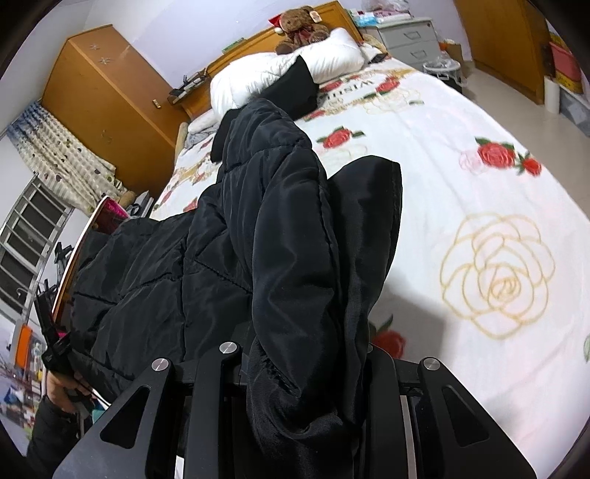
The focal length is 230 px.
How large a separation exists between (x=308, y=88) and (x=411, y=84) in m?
0.378

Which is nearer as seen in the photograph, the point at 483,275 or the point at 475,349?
the point at 475,349

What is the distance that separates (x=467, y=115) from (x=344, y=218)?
57.2 centimetres

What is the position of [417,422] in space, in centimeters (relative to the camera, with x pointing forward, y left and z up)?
(4.9, -4.1, -5.8)

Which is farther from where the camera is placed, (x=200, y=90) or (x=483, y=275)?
(x=200, y=90)

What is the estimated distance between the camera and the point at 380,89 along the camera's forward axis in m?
0.606

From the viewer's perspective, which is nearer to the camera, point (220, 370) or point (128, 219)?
point (220, 370)

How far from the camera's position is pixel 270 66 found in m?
0.835

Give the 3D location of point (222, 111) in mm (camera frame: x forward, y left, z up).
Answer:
(1025, 384, 733)

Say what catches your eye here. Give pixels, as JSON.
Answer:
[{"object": "nightstand", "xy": [409, 37]}]

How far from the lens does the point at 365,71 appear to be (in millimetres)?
767

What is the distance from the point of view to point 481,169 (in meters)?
0.284

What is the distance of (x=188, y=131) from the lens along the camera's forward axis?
1.311m

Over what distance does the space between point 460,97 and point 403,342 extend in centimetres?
64.8

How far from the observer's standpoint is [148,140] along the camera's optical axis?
1254 mm

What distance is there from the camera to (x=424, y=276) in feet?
0.846

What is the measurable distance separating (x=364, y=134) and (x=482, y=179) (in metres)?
0.322

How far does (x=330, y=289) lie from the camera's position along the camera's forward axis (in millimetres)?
81
